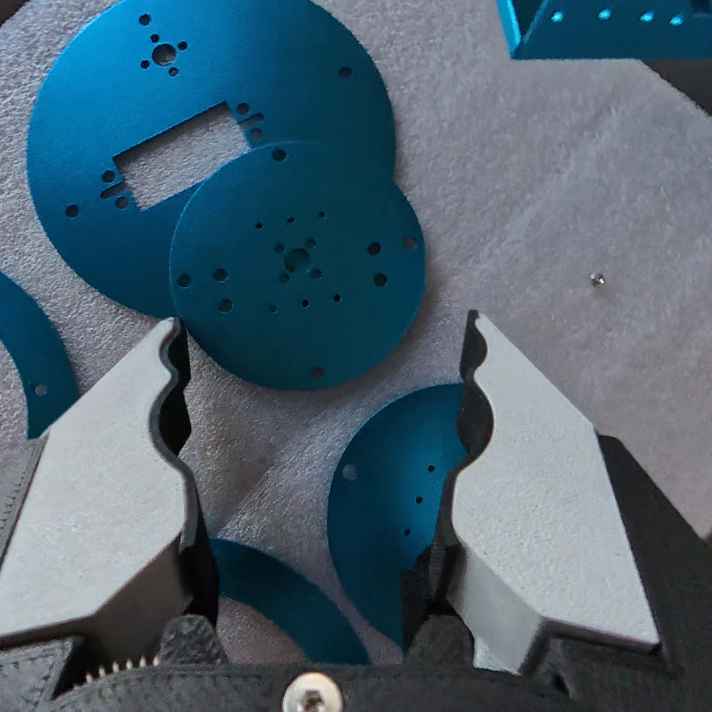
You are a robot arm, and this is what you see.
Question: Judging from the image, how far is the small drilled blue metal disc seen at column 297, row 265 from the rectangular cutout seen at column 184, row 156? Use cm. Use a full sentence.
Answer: From the small drilled blue metal disc seen at column 297, row 265 to the rectangular cutout seen at column 184, row 156 it is 5.4 cm.

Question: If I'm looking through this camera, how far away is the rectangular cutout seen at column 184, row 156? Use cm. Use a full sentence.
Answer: The distance between the lens and the rectangular cutout seen at column 184, row 156 is 16.0 cm.

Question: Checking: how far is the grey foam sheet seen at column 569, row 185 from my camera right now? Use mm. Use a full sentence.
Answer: The grey foam sheet seen at column 569, row 185 is at a depth of 166 mm.

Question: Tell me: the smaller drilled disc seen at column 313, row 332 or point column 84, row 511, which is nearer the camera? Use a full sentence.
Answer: When the smaller drilled disc seen at column 313, row 332 and point column 84, row 511 are compared by distance to the camera, the closer is point column 84, row 511.

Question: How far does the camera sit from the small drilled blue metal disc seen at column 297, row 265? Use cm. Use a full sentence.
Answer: The distance between the lens and the small drilled blue metal disc seen at column 297, row 265 is 15.3 cm.

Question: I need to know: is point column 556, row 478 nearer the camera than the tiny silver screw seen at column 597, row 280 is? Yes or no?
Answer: yes

